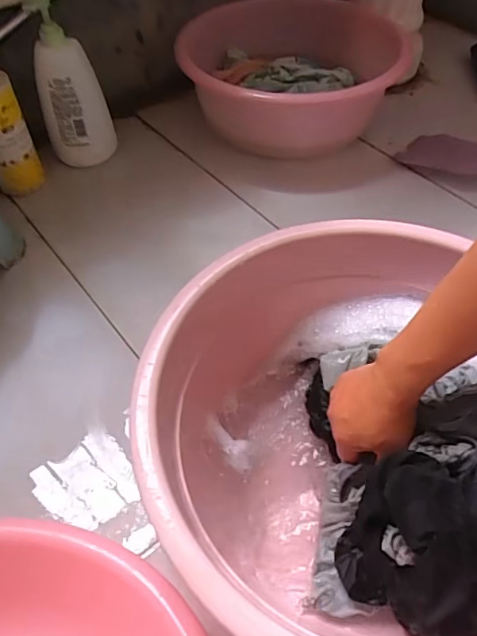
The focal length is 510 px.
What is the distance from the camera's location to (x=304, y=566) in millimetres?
496

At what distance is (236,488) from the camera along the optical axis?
0.520 metres

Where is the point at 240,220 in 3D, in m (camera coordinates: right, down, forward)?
(0.004, -0.157, 0.811)

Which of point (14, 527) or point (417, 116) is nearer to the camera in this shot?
point (14, 527)

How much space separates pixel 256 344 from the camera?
23.09 inches

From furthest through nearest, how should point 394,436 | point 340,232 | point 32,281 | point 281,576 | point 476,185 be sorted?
point 476,185 → point 32,281 → point 340,232 → point 281,576 → point 394,436

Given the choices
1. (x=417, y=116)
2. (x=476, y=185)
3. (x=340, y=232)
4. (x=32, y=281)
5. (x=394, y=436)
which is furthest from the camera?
(x=417, y=116)

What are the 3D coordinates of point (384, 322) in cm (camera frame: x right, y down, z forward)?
(15.7, 0.5, 54.6)

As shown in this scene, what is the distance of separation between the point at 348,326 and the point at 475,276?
0.211 metres

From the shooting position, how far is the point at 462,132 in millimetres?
921

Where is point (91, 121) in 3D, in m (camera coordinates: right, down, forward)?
(-0.239, -0.319, 0.819)

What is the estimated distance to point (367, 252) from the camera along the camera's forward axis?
0.550m

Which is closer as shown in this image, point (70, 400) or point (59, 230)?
point (70, 400)

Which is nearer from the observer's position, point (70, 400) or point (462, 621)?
point (462, 621)

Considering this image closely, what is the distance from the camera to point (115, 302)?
27.84 inches

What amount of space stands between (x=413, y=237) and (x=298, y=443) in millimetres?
253

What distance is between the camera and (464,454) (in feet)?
1.408

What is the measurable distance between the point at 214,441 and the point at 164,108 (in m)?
0.696

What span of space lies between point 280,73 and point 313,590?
78.5cm

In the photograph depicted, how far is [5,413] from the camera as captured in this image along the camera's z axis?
0.600 meters

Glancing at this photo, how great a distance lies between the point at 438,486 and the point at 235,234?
0.522 m

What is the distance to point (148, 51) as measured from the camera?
0.949 m

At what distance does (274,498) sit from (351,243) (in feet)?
0.927
